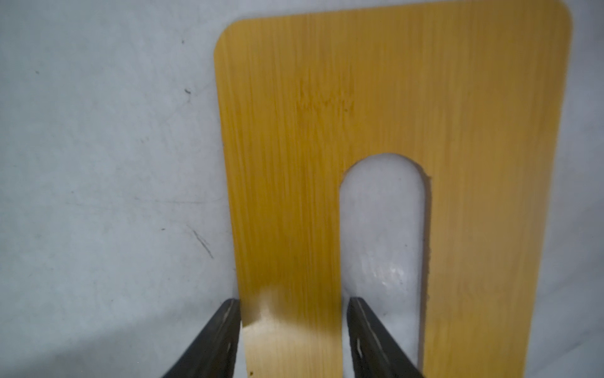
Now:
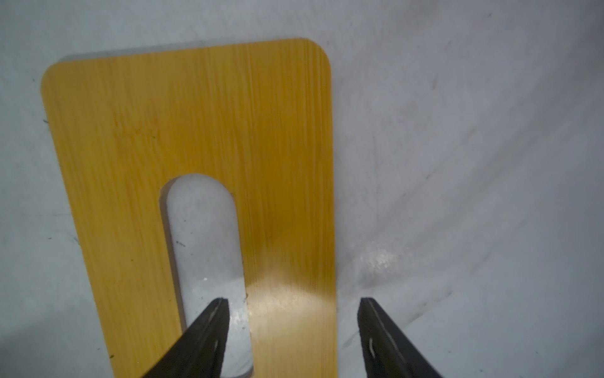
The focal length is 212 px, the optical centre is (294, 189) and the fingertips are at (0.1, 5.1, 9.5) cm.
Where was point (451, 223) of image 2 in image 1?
out of view
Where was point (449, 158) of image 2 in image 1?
out of view
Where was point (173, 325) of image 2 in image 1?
[332, 337]
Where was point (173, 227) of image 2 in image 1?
[339, 218]
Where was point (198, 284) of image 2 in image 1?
[357, 286]
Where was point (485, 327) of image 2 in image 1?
out of view
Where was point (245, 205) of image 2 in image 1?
[443, 190]
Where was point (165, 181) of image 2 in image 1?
[351, 162]
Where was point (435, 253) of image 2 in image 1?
out of view
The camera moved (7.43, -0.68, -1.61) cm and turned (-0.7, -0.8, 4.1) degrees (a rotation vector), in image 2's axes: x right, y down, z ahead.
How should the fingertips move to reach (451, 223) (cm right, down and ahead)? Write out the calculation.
In image 1: out of view, so can't triangulate
Depth ≈ 9.9 cm
Right of the camera = (x - centre x) × depth / focal length = (451 - 294) × 9.9 / 212 = 7.3 cm
Down from the camera = (y - centre y) × depth / focal length = (223 - 189) × 9.9 / 212 = 1.6 cm
Offset = (right, down, depth) - fingertips = (7.3, 1.6, 9.9) - (0.1, 5.1, 9.5) = (7.2, -3.5, 0.4) cm
Is that point where the fingertips would close? no
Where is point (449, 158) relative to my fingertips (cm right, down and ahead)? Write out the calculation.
In image 1: out of view, so can't triangulate
Depth ≈ 9.3 cm
Right of the camera = (x - centre x) × depth / focal length = (449 - 294) × 9.3 / 212 = 6.8 cm
Down from the camera = (y - centre y) × depth / focal length = (158 - 189) × 9.3 / 212 = -1.4 cm
Offset = (right, down, depth) - fingertips = (6.8, -1.4, 9.3) - (0.1, 5.1, 9.5) = (6.7, -6.5, -0.2) cm
Is that point where the fingertips would close? no
